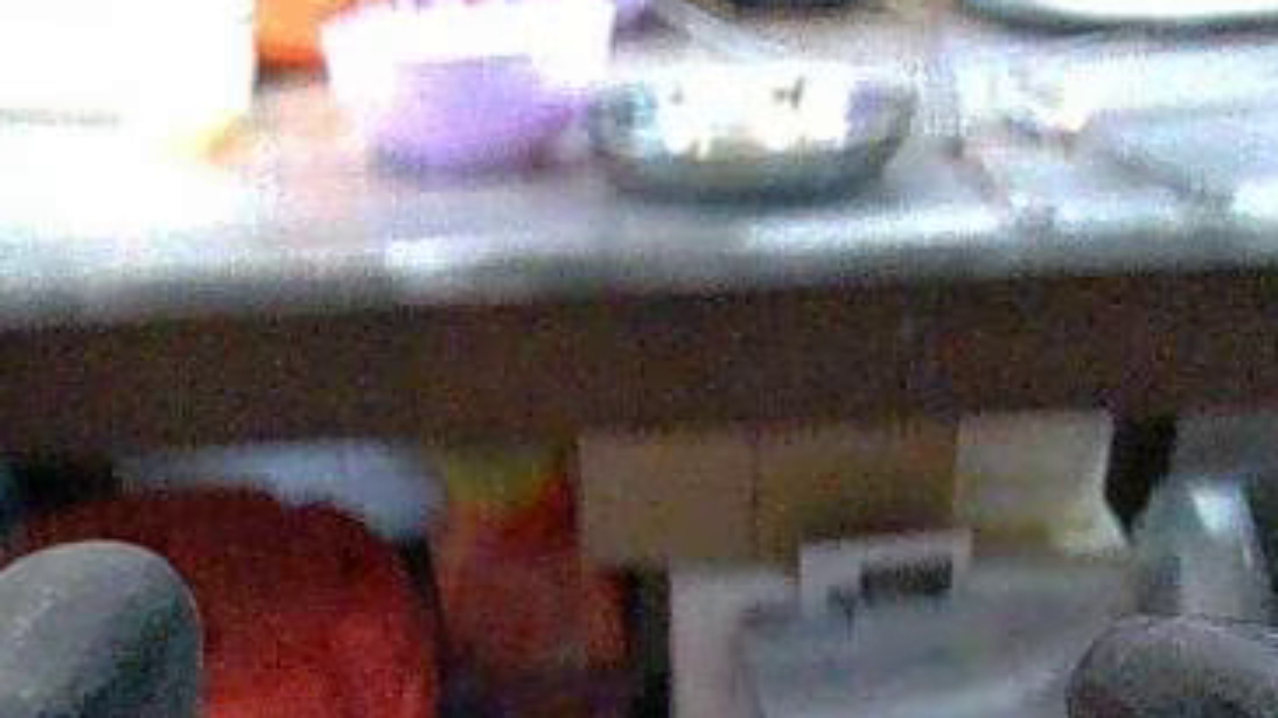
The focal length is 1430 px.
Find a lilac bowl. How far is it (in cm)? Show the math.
Position in the image: (456, 82)
Edge pixels: (335, 89), (601, 78)
Size in pixels = √((601 - 335)² + (89 - 78)²) = 266 px
True size ≈ 12.6 cm
Depth = focal length × true size / size in pixels = 1430 × 12.6 / 266 = 67.7 cm
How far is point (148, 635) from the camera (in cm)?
9.2
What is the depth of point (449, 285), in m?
0.573
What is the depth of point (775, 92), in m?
0.693
